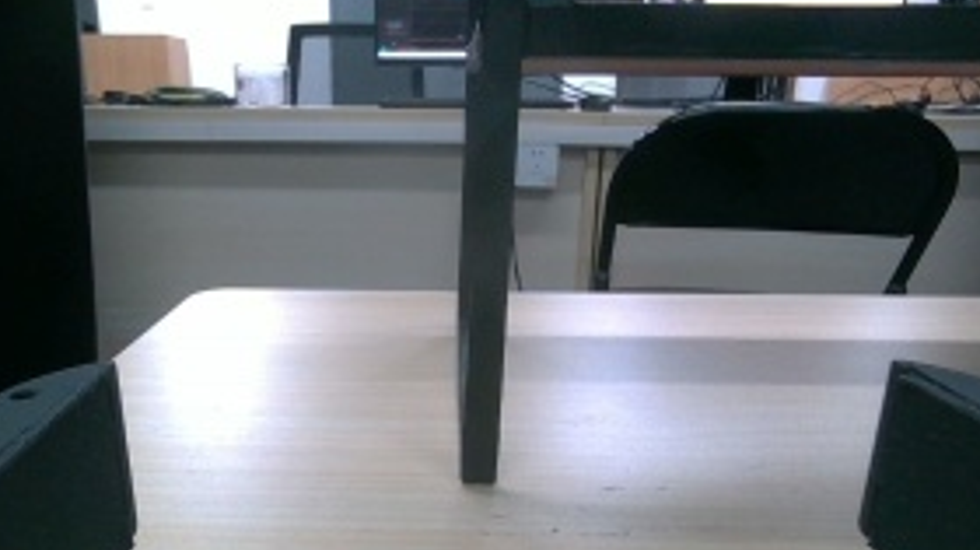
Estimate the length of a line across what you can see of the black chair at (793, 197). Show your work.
Actual size ≈ 42.9 cm
Edges: (608, 195), (954, 199)
Size in pixels = √((954 − 608)² + (199 − 195)²) = 346 px
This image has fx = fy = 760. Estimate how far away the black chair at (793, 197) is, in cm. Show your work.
Distance from the camera = focal length × actual size ÷ size in pixels = 760 × 42.9 ÷ 346 = 94.2 cm
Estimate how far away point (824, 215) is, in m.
0.982
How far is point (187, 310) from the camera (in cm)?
48.4
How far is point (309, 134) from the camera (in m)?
1.463
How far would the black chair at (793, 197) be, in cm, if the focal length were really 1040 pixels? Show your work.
Distance from the camera = focal length × actual size ÷ size in pixels = 1040 × 42.9 ÷ 346 = 128.9 cm
